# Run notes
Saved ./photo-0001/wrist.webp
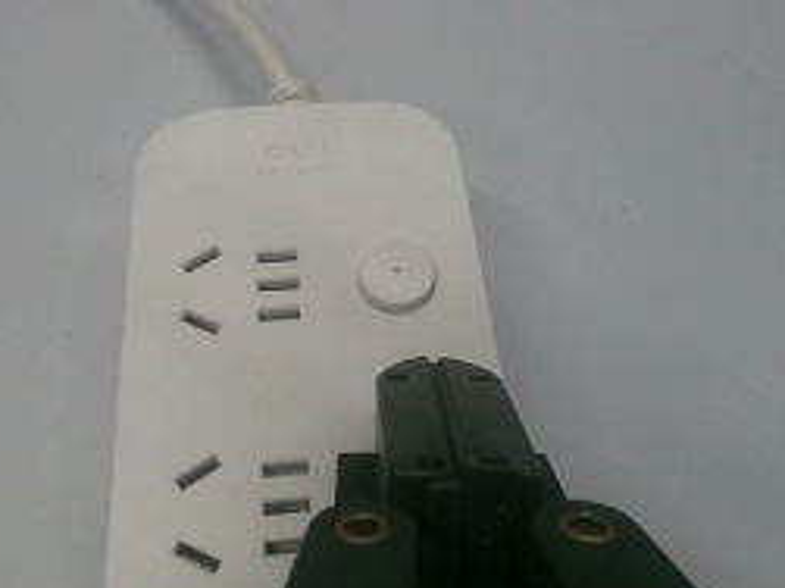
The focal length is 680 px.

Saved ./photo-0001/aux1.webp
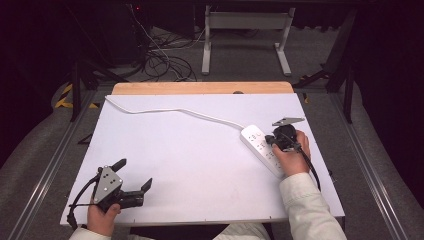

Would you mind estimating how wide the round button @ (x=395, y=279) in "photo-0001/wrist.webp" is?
14 mm
